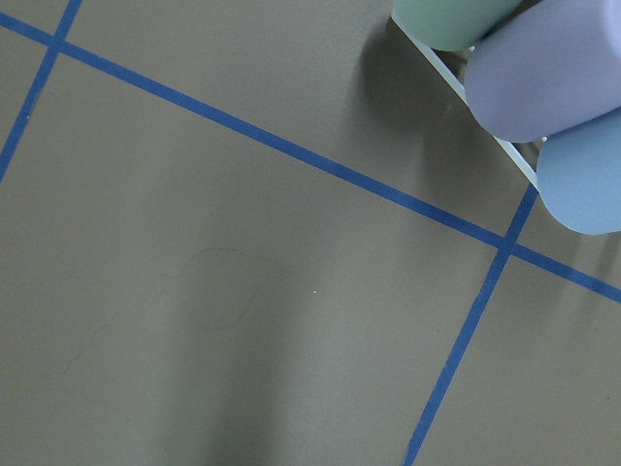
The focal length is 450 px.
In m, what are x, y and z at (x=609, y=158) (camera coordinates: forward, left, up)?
(0.240, -0.161, 0.039)

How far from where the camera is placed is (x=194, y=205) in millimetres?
360

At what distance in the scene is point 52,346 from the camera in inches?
14.35

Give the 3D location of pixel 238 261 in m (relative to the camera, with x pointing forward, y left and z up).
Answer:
(0.360, 0.058, -0.024)

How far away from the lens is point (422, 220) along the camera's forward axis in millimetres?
355

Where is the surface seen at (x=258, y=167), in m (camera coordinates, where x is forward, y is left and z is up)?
(0.358, 0.042, 0.051)

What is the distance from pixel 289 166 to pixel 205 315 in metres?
0.14

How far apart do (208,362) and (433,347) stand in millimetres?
181

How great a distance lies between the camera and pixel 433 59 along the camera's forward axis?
0.35m

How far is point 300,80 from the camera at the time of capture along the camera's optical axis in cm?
35.7

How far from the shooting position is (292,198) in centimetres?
35.8

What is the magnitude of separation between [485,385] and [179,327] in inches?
9.80

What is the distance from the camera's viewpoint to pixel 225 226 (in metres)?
0.36

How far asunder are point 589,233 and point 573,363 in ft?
0.43

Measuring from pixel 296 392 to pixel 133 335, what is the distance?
140mm

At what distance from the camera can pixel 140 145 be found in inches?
14.19

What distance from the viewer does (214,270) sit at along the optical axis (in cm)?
36.0

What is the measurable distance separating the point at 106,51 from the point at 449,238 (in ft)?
1.03
